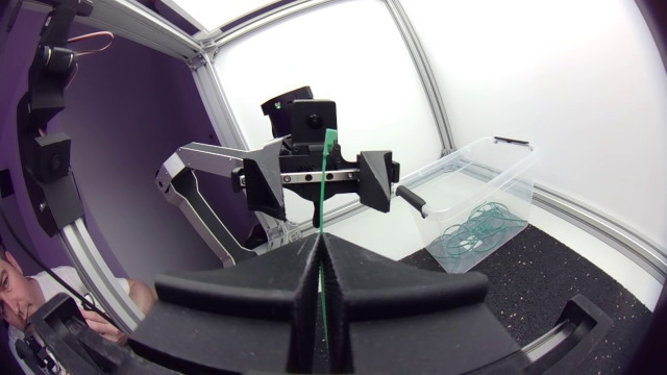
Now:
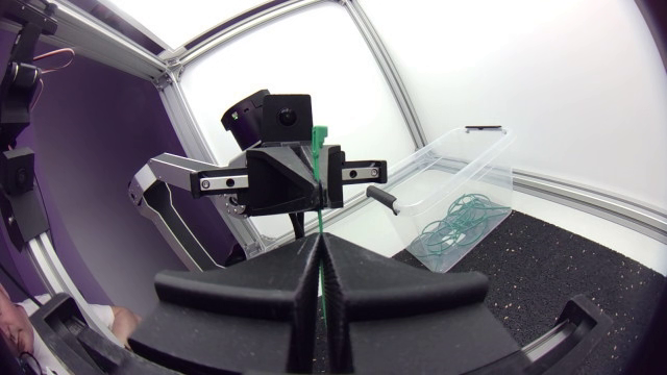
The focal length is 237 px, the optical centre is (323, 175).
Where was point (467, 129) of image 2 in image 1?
[496, 140]
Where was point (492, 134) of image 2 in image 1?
[519, 149]
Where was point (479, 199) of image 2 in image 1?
[499, 208]
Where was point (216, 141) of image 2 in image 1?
[248, 124]
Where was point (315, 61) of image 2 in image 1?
[351, 54]
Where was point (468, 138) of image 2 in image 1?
[496, 148]
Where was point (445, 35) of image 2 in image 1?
[483, 43]
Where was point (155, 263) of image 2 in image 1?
[172, 236]
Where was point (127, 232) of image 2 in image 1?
[147, 205]
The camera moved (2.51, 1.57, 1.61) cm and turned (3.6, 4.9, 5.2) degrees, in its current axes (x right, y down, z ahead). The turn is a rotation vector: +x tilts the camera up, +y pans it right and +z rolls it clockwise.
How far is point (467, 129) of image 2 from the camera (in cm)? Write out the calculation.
Same point in image 1: (496, 140)
Lens distortion: too large to triangulate
Estimated depth ~ 46.1 cm
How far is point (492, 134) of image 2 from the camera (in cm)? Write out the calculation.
Same point in image 1: (519, 149)
Lens distortion: too large to triangulate
Estimated depth ~ 38.9 cm
